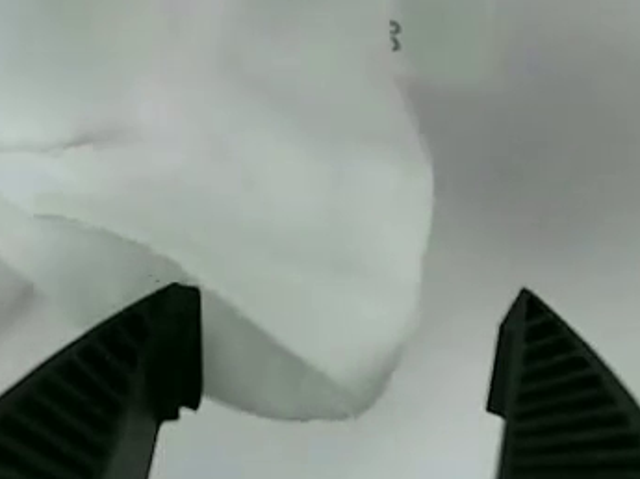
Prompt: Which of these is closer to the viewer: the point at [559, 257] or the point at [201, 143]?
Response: The point at [201, 143], I think.

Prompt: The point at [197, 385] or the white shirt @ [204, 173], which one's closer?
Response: It's the point at [197, 385].

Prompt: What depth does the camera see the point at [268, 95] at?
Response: About 6.0 inches from the camera.

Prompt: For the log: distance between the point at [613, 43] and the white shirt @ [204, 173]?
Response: Approximately 3.1 inches.

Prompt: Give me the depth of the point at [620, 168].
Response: Somewhere near 6.9 inches.

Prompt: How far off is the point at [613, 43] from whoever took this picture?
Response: It's roughly 6.2 inches from the lens.

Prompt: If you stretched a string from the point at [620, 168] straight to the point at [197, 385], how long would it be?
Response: It's about 3.8 inches.

